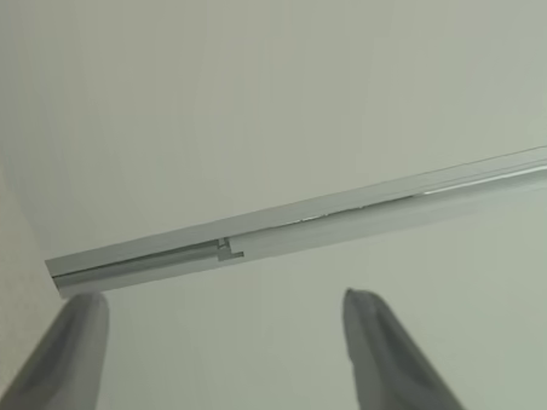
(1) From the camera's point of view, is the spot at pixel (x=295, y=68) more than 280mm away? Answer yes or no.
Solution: Yes
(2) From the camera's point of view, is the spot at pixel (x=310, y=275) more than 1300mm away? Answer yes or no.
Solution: No
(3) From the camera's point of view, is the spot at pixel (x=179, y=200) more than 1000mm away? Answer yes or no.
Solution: No
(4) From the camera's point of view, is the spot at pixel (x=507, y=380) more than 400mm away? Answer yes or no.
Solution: Yes
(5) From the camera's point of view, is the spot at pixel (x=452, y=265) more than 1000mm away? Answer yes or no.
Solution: No
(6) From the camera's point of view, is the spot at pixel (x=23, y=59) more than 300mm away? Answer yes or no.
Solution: Yes
